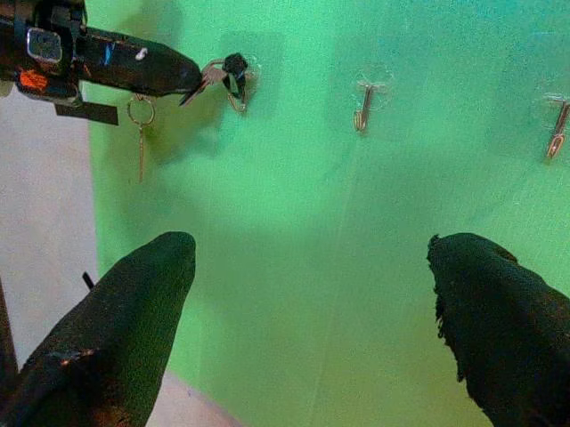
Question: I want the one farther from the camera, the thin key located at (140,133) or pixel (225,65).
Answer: the thin key located at (140,133)

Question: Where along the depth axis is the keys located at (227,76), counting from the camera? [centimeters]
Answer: 22.7 cm

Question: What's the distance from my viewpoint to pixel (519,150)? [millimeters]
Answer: 165 mm

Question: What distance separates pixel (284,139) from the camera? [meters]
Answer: 0.234 m

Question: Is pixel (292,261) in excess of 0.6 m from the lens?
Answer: no

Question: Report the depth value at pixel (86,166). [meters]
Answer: 0.379 m

